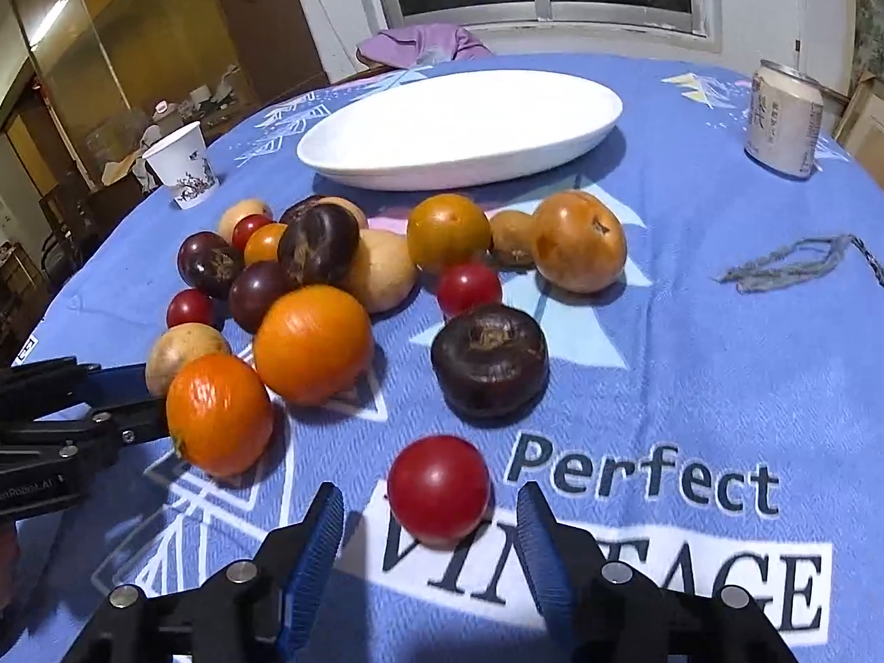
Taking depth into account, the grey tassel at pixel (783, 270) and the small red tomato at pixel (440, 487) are 20.8 cm apart.
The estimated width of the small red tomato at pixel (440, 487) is 3.1 cm.
